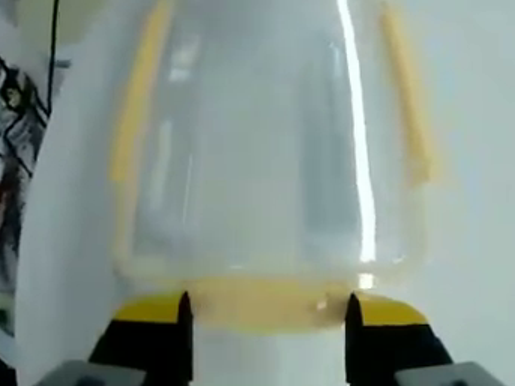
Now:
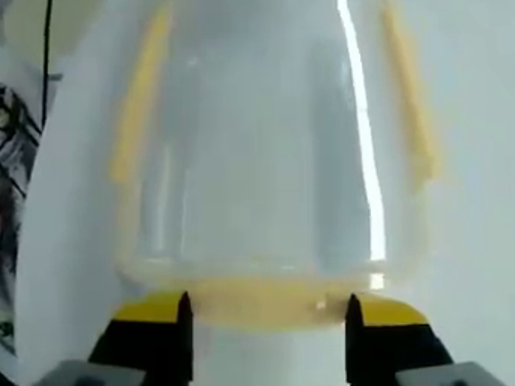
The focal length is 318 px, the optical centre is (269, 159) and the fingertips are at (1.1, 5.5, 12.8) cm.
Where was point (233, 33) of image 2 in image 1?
[232, 28]
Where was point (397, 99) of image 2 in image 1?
[395, 101]
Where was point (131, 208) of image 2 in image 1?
[129, 206]
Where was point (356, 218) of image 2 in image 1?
[351, 219]
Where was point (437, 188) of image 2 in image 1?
[434, 190]
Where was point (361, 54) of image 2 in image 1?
[358, 55]
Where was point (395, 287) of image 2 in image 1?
[390, 287]
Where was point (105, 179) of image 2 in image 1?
[105, 177]
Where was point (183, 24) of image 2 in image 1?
[183, 19]
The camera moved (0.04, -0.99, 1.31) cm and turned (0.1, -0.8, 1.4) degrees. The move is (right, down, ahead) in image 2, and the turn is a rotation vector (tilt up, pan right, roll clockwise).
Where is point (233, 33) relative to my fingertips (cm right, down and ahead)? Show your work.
Match in image 1: (232, 28)
Lens distortion: small
With the camera's turn undone = (232, 28) rotated by (-0.1, 0.8, -1.4) degrees = (233, 30)
Shift in y = 30 - 33 = -3 px, too small to triangulate
Depth by eye ~ 26.0 cm
Right of the camera ~ -3.1 cm
Down from the camera ~ -10.9 cm
From the fingertips = (right, down, depth) - fingertips = (-3.1, -10.9, 26.0) - (1.1, 5.5, 12.8) = (-4.2, -16.4, 13.2) cm
Between the fingers? no
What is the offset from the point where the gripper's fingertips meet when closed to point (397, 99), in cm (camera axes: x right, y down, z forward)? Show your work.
Match in image 1: (395, 101)
Lens distortion: small
With the camera's turn undone = (395, 101) rotated by (-0.1, 0.8, -1.4) degrees = (399, 98)
Shift in x = 399 - 397 = 2 px, too small to triangulate
Depth by eye ~ 23.1 cm
Right of the camera ~ 9.9 cm
Down from the camera ~ -4.7 cm
From the fingertips = (right, down, depth) - fingertips = (9.9, -4.7, 23.1) - (1.1, 5.5, 12.8) = (8.8, -10.2, 10.3) cm
Between the fingers? no
